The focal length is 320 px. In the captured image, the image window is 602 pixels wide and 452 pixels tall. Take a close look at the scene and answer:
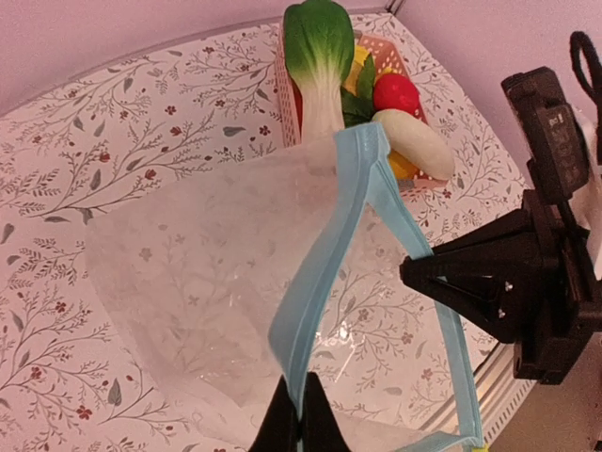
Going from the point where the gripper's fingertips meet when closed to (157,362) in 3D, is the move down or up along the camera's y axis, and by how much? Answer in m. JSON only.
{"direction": "down", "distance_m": 0.096}

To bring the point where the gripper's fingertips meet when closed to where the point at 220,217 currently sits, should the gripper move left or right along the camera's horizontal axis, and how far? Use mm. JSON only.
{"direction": "left", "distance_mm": 85}

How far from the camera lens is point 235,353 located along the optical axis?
32.3 centimetres

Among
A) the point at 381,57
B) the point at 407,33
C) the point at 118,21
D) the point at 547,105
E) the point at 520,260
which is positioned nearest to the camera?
the point at 547,105

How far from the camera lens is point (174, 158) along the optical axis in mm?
398

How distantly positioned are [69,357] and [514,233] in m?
0.429

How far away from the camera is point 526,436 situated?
14.94 inches

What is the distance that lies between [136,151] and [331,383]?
38.8 cm

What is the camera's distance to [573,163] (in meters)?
0.092

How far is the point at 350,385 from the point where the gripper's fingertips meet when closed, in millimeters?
306

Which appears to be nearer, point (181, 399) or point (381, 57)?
point (181, 399)

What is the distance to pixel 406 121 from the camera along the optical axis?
14.89 inches

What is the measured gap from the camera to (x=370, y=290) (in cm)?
40.4

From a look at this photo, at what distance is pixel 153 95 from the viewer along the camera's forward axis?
42.3 cm

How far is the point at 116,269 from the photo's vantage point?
309 mm

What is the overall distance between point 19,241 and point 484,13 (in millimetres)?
947

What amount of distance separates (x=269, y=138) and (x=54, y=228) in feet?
1.044

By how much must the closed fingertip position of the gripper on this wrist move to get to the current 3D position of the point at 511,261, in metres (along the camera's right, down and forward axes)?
(0.103, -0.033, 0.037)

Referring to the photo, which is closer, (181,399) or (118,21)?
(181,399)

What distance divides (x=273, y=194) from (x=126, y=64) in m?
0.347

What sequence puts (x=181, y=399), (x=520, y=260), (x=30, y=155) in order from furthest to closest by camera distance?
(x=30, y=155) → (x=181, y=399) → (x=520, y=260)

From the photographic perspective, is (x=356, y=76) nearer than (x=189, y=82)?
Yes

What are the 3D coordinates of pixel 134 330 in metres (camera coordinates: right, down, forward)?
(-0.176, 0.117, 0.300)

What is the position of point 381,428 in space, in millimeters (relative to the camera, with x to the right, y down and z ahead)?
(105, 261, 338)

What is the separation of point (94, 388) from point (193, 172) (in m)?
0.293

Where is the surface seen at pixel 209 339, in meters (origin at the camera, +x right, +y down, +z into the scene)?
(-0.095, 0.126, 0.319)

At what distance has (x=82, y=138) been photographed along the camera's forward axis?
14.62 inches
